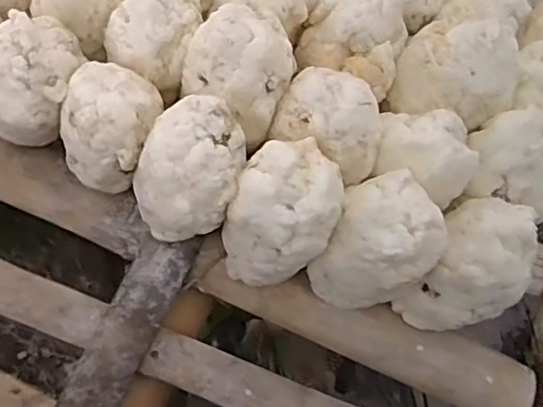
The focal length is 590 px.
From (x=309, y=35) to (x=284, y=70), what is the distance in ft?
0.163

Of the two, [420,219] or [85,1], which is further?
[85,1]

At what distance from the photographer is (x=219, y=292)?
402 mm

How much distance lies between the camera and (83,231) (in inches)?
16.14

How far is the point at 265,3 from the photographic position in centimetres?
36.7

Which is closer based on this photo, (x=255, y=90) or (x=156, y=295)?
(x=255, y=90)

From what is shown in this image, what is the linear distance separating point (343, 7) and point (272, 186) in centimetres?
13.2

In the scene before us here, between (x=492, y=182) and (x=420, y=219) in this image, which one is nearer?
(x=420, y=219)

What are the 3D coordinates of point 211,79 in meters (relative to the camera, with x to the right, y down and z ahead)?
(-0.036, -0.074, 0.355)

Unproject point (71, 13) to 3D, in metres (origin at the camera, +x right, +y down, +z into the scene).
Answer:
(-0.127, -0.121, 0.376)

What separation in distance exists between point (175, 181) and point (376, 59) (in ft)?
0.490

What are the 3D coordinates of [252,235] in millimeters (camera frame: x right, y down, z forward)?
(-11, 19, 351)

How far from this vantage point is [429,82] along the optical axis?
37.6cm

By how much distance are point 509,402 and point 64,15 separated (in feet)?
1.260

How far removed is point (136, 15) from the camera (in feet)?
1.205

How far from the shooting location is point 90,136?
0.350m

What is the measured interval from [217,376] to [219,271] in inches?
2.73

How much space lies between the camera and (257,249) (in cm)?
35.8

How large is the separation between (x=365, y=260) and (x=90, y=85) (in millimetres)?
194

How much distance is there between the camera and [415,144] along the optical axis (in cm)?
35.1

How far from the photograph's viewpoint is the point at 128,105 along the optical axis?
354 millimetres
